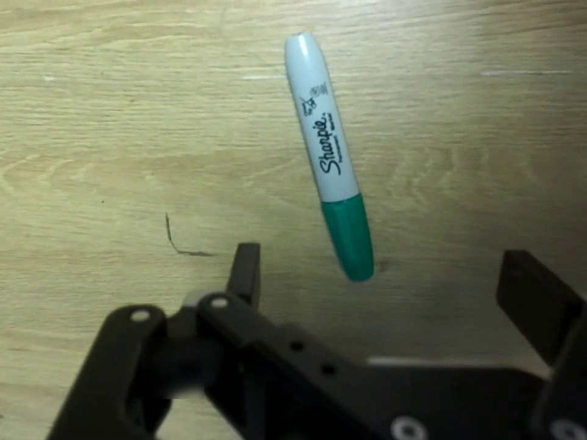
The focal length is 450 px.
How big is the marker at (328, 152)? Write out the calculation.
Physical size ≈ 14.4 cm
Opposite edges: (297, 35), (362, 280)
Size in pixels = √((362 − 297)² + (280 − 35)²) = 253 px
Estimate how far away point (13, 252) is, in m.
0.298
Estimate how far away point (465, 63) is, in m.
0.228
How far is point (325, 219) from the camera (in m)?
0.266
